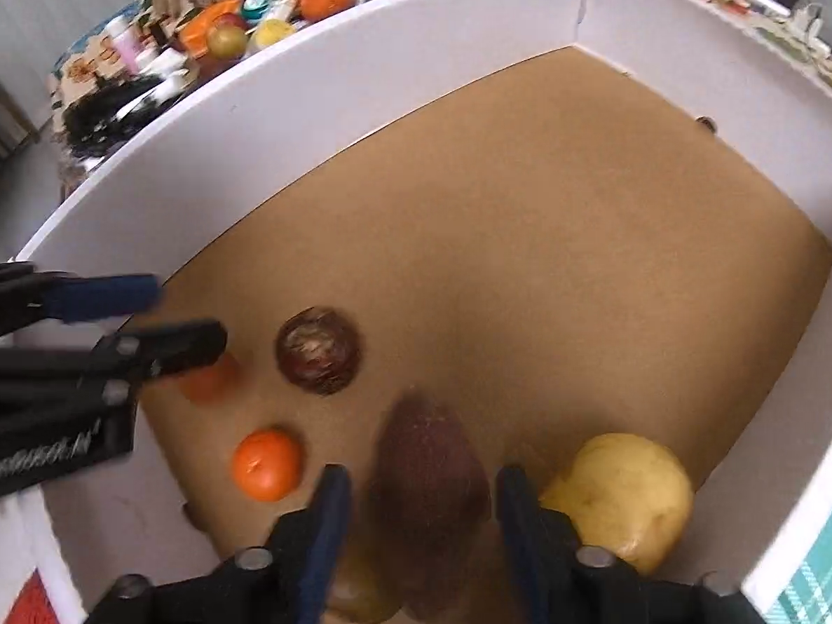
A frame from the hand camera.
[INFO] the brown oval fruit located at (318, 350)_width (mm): 43
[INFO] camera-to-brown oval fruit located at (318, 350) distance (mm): 197
